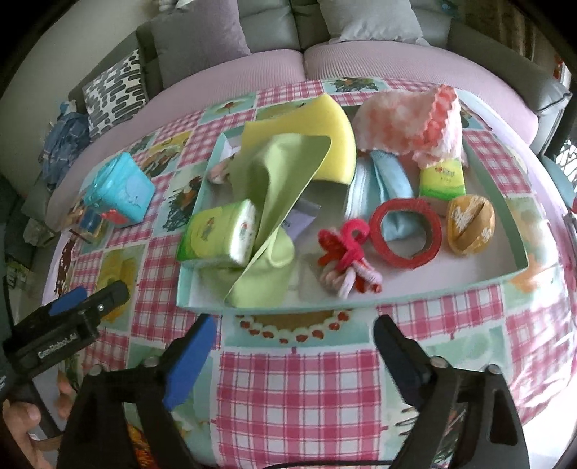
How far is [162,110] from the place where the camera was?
1.618 ft

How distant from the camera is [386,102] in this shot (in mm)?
145

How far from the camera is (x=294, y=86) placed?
33.5cm

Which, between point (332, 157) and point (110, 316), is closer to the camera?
point (332, 157)

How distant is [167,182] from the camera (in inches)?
11.13

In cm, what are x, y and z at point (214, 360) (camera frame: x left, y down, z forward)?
(6.4, 8.6, 15.8)

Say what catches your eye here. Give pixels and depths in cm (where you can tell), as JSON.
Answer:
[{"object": "shallow tray", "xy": [519, 248]}, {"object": "yellow sponge", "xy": [333, 135], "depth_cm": 13.8}, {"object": "green cloth", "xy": [277, 188], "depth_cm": 14.8}, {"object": "checked counter", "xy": [309, 389], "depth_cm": 13.4}, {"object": "red ring", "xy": [405, 231]}, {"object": "pink cloth", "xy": [407, 119], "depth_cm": 14.0}]

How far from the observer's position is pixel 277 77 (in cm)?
41.7

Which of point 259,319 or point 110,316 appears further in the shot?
point 110,316

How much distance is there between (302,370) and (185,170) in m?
0.297

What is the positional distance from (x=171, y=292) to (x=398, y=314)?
0.676 ft

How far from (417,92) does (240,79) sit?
512mm

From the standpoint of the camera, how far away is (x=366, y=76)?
0.315 meters

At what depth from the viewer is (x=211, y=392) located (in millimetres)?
144

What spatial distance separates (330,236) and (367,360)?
0.091 m

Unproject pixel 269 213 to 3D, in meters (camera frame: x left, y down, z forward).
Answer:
(0.016, -0.029, 0.152)

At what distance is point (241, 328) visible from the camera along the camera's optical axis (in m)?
0.167

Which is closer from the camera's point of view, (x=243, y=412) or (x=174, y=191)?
(x=243, y=412)
